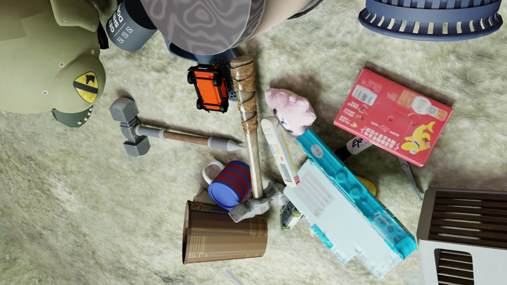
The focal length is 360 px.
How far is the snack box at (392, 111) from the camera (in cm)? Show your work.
Opposite edges: (348, 95), (438, 139)
Actual size: about 14.0 cm
Apparent size = sqrt((438 - 348)^2 + (139 - 95)^2) = 100 px
Depth = focal length * actual size / apparent size = 360 * 14.0 / 100 = 50.4 cm
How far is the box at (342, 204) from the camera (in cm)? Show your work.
Opposite edges: (296, 138), (407, 255)
Actual size: about 25.7 cm
Apparent size = sqrt((407 - 296)^2 + (255 - 138)^2) = 161 px
Depth = focal length * actual size / apparent size = 360 * 25.7 / 161 = 57.5 cm
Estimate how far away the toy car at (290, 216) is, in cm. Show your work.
Opposite edges: (281, 229), (299, 212)
Actual size: about 5.3 cm
Apparent size = sqrt((299 - 281)^2 + (229 - 212)^2) = 25 px
Depth = focal length * actual size / apparent size = 360 * 5.3 / 25 = 76.3 cm
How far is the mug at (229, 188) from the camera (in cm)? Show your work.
Opposite edges: (229, 162), (229, 210)
Actual size: about 10.2 cm
Apparent size = 210 - 162 = 48 px
Depth = focal length * actual size / apparent size = 360 * 10.2 / 48 = 76.5 cm
